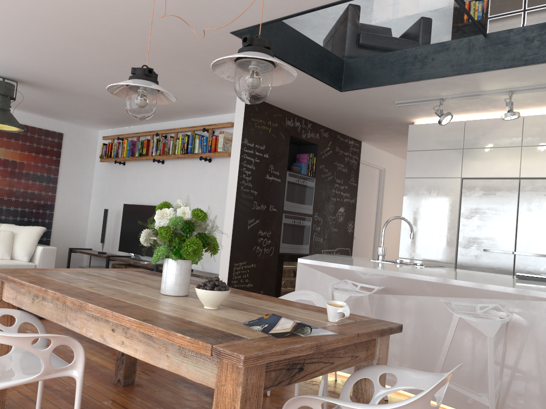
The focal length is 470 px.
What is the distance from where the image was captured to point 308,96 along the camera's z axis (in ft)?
16.1

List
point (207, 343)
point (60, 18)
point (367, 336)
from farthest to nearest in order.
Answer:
point (60, 18) > point (367, 336) > point (207, 343)

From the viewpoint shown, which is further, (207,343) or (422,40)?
(422,40)

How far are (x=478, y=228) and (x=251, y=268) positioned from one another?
2416mm

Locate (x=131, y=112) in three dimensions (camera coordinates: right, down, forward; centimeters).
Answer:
(-76, -49, 252)

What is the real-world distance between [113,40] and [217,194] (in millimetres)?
2500

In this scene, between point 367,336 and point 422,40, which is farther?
point 422,40

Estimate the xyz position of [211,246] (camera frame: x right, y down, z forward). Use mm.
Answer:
(-292, 201, 2243)

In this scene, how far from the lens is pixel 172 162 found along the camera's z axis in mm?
6657

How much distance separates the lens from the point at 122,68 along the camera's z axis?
4599 mm

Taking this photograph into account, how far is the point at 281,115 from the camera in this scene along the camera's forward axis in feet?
18.1

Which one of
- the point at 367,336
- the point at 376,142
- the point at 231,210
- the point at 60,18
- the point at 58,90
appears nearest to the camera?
the point at 367,336

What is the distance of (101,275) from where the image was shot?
2.66m

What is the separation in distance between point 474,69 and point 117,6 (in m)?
2.76

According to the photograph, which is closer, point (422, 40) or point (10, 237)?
point (422, 40)

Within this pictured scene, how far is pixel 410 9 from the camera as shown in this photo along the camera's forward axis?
3.52 meters

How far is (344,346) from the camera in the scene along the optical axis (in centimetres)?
172

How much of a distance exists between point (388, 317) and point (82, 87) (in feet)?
13.8

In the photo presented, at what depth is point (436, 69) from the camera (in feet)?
13.2

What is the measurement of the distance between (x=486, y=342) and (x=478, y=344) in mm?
50

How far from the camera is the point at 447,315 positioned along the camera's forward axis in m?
3.12

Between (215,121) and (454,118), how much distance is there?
2.90 metres

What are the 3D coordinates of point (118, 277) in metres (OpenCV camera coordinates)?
(-0.87, 0.41, 2.64)
